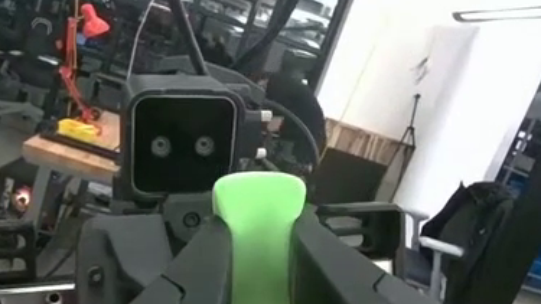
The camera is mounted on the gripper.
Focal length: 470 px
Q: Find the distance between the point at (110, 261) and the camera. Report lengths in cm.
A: around 15.0 centimetres
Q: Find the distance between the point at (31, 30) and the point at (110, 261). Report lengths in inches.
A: around 189.3 inches
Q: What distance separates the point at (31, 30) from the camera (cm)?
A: around 423.2 centimetres
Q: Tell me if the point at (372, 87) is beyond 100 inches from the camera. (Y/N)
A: Y
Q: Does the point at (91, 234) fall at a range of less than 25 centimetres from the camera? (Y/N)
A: Y
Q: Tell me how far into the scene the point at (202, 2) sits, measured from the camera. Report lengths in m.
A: around 4.794 metres
